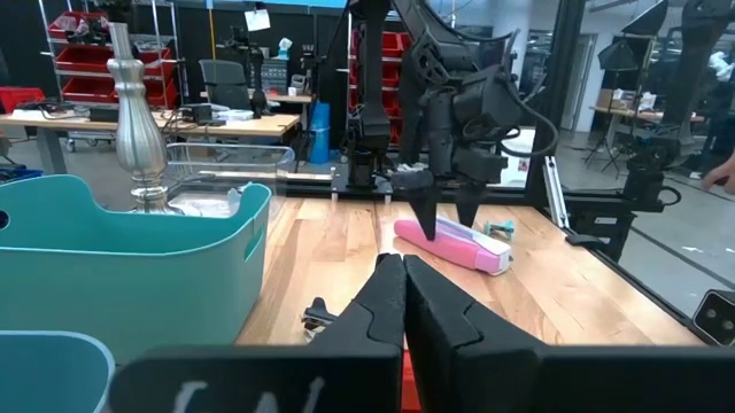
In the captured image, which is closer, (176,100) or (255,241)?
(255,241)

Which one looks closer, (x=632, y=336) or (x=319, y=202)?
(x=632, y=336)

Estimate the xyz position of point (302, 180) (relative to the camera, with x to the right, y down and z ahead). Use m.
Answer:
(-0.148, -0.064, 0.809)

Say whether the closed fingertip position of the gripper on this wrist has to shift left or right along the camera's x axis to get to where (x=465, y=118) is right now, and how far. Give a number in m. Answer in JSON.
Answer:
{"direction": "right", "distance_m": 0.114}

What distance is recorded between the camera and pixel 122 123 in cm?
46.7

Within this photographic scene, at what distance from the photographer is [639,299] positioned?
1.491 feet

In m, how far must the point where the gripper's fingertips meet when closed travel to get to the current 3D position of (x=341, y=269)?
0.391

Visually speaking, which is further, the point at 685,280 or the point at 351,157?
the point at 685,280

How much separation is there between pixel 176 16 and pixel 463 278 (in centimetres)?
567.2

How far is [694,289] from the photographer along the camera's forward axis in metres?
2.047

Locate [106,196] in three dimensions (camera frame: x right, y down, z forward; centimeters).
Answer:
(-213.2, -10.7, 296.7)

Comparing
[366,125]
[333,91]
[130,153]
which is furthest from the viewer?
[333,91]

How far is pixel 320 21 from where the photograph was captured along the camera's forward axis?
4.816 m

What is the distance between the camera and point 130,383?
34 mm

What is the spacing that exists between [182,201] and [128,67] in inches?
11.95

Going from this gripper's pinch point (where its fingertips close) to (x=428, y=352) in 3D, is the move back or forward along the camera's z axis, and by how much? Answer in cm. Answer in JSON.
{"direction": "back", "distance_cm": 3.3}

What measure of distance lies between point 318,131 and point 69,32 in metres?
2.561

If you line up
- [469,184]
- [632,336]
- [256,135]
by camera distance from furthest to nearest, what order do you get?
[256,135], [469,184], [632,336]

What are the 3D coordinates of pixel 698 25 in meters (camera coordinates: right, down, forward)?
(0.593, -0.333, 0.665)

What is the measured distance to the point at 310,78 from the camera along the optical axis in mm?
4732

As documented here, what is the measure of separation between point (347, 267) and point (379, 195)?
28.6cm

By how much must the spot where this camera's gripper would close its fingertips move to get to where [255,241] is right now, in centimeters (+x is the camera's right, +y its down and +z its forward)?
(-12.0, 1.1, 24.7)

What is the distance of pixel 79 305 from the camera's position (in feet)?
0.897

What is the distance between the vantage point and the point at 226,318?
318 millimetres

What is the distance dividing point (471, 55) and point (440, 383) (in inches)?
21.14

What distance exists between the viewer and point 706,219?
3136mm

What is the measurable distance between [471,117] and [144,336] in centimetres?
42.1
